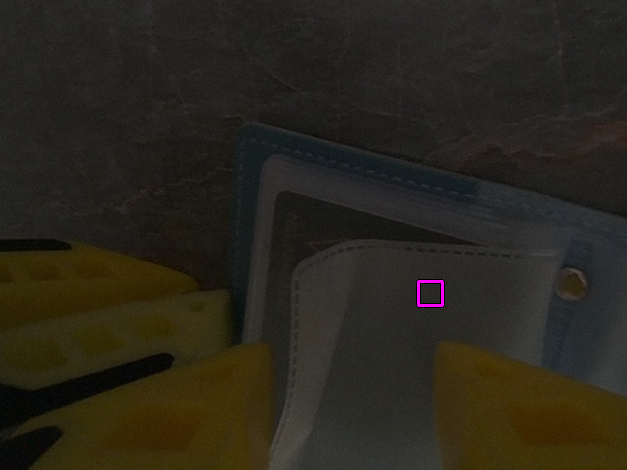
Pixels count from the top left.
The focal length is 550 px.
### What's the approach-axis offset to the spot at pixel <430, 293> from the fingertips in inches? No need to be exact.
1 inch.

